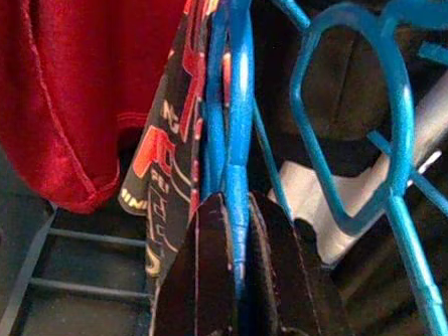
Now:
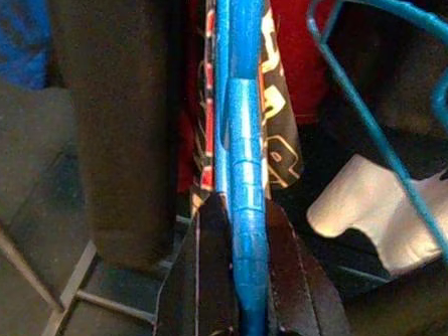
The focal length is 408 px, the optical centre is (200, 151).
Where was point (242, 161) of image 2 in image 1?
moved
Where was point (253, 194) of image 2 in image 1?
moved
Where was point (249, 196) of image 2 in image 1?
moved
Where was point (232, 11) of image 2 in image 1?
moved
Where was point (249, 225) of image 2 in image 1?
moved
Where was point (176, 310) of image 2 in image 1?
on the gripper
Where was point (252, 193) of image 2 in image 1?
moved
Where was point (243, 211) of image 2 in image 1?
moved
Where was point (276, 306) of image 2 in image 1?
on the gripper
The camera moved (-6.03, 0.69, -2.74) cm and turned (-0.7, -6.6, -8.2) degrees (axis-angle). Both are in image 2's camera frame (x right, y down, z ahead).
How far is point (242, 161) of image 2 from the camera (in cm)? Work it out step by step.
Same point in image 1: it moved, so can't triangulate
Estimated depth ≈ 8.0 cm
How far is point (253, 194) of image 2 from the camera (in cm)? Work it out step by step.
Same point in image 1: it moved, so can't triangulate
Estimated depth ≈ 7.7 cm
